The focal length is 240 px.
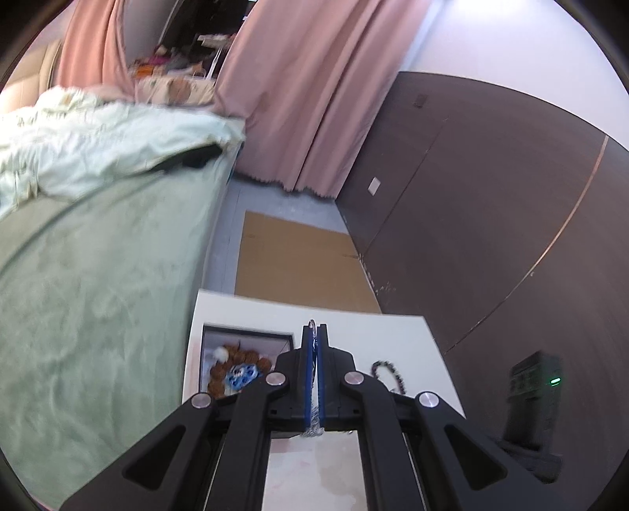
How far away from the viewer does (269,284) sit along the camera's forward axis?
1.03 meters

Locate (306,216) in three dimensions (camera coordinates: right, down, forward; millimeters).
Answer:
(-51, -348, 1575)

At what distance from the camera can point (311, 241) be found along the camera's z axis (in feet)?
4.53

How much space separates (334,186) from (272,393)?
1819 mm

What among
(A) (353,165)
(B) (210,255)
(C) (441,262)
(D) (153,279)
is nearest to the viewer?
(D) (153,279)

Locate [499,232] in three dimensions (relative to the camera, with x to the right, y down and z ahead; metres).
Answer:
(0.622, -0.126, 0.630)

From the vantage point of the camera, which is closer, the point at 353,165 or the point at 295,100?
the point at 295,100

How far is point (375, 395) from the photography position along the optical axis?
0.228ft

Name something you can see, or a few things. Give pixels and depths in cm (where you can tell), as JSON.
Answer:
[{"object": "white table", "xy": [314, 472], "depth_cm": 21.0}, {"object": "thin silver chain", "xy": [313, 419]}]

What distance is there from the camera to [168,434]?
4.9cm

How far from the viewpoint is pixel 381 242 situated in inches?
49.77

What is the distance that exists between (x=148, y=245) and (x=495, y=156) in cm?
108.0

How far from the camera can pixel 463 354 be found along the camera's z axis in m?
0.69

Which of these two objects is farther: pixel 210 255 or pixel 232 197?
pixel 232 197

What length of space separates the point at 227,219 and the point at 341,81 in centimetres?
111.1

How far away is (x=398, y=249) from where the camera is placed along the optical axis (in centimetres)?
113.4

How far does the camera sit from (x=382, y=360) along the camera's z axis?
0.38 m

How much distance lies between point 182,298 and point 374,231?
1186mm
